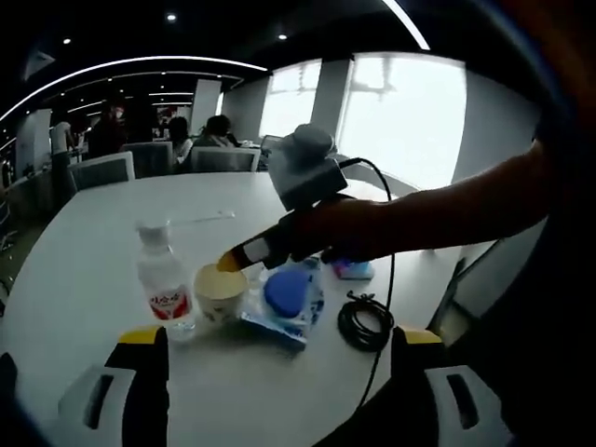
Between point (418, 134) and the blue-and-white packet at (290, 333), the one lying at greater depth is point (418, 134).
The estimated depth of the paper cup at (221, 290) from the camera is 0.246 m.
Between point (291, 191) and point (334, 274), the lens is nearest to point (291, 191).
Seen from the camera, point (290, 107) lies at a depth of 3.365 m.
